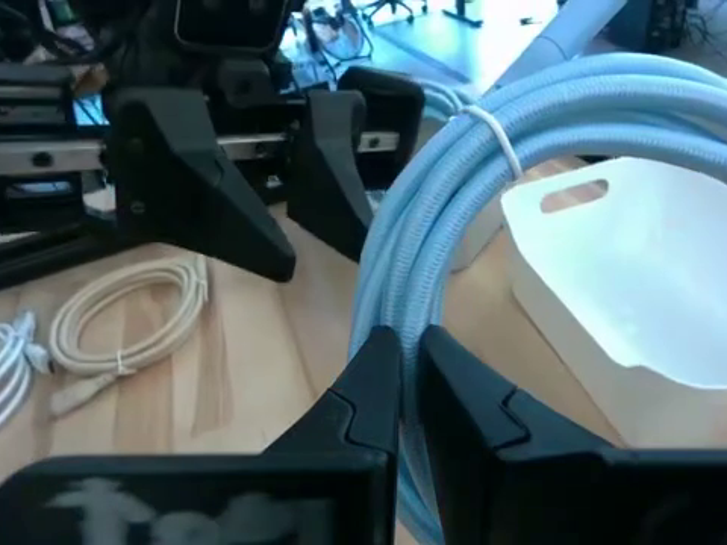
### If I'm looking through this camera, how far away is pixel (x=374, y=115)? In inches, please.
9.1 inches

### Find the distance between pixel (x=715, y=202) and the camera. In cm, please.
32.6 centimeters

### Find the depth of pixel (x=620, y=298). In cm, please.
36.1 centimeters

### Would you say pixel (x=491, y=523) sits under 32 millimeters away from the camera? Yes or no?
No

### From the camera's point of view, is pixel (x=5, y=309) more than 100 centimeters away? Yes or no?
No

